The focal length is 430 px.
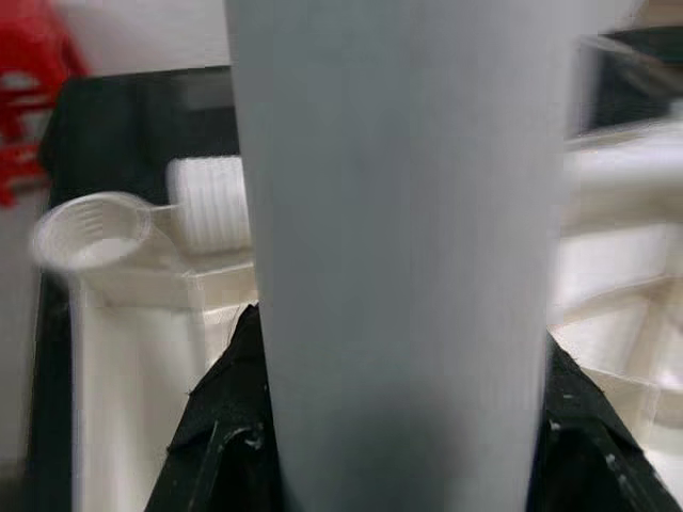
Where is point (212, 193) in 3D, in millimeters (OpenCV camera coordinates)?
(-60, -27, 198)

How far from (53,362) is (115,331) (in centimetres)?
4.2

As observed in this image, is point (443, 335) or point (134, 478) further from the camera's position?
point (134, 478)

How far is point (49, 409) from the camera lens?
7.95 inches

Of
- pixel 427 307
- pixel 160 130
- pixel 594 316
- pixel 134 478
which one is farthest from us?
pixel 160 130

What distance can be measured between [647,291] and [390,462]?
0.274 m

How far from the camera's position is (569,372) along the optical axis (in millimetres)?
70

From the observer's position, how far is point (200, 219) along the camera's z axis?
193 millimetres

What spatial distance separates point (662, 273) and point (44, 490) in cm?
34.9

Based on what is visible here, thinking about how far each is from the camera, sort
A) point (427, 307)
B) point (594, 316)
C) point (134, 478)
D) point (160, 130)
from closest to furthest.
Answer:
point (427, 307) < point (134, 478) < point (594, 316) < point (160, 130)

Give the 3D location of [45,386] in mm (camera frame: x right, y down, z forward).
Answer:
(-144, 65, 208)

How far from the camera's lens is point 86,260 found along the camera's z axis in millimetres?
222

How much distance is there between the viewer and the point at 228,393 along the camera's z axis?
0.212ft

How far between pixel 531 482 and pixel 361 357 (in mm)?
33

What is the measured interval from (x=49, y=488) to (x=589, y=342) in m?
0.268

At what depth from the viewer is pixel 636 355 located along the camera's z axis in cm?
23.3

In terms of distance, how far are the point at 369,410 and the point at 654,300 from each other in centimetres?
27.4

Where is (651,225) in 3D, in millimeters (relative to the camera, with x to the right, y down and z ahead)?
(213, -19, 299)

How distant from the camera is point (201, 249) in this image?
19.8cm

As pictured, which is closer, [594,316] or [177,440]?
[177,440]

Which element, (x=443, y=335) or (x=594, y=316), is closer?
(x=443, y=335)

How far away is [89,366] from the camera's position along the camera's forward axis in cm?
19.2

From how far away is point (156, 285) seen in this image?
212 mm
